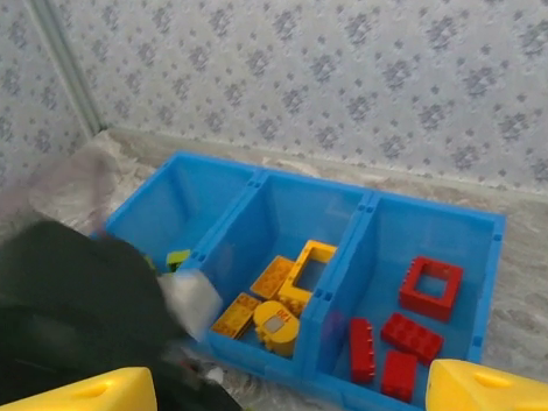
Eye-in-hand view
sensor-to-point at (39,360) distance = 14.0 cm.
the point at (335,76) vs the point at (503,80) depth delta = 10.2 cm.
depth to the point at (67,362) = 13.7 cm.
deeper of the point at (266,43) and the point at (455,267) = The point at (266,43).
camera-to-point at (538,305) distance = 53.5 cm.
